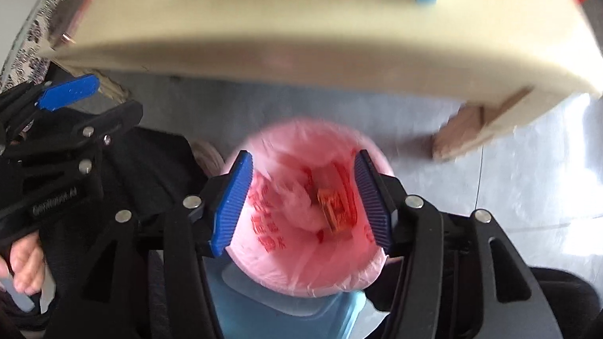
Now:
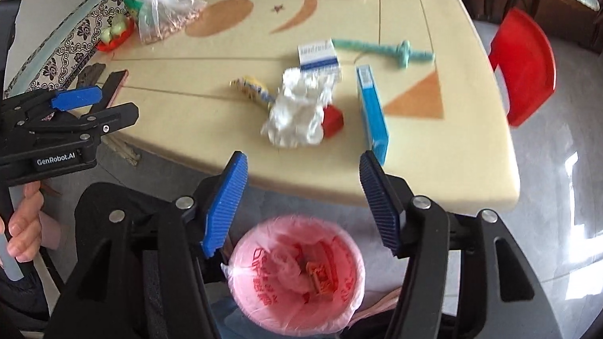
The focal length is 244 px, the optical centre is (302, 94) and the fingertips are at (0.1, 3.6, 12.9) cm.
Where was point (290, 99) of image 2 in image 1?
out of view
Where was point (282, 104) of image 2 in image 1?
out of view
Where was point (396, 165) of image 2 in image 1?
[451, 4]
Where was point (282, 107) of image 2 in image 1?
out of view
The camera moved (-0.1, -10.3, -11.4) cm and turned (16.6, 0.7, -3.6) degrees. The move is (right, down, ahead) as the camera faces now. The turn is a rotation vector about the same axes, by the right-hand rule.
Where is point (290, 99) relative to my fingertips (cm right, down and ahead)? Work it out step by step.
Same point in image 1: out of view, so can't triangulate
Depth by eye ≈ 29.4 cm
Right of the camera = (x − centre x) × depth ÷ focal length = (290 − 302) × 29.4 ÷ 244 = -1.4 cm
Down from the camera = (y − centre y) × depth ÷ focal length = (99 − 94) × 29.4 ÷ 244 = 0.6 cm
From the fingertips = (right, down, depth) − fingertips = (-1.4, 0.6, 29.4) − (0.1, 3.6, 12.9) = (-1.5, -3.0, 16.5) cm
Between the fingers? no
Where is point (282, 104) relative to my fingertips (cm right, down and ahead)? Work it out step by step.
Same point in image 1: out of view, so can't triangulate
Depth by eye ≈ 30.6 cm
Right of the camera = (x − centre x) × depth ÷ focal length = (282 − 302) × 30.6 ÷ 244 = -2.5 cm
Down from the camera = (y − centre y) × depth ÷ focal length = (104 − 94) × 30.6 ÷ 244 = 1.3 cm
From the fingertips = (right, down, depth) − fingertips = (-2.5, 1.3, 30.6) − (0.1, 3.6, 12.9) = (-2.6, -2.3, 17.7) cm
Between the fingers? no
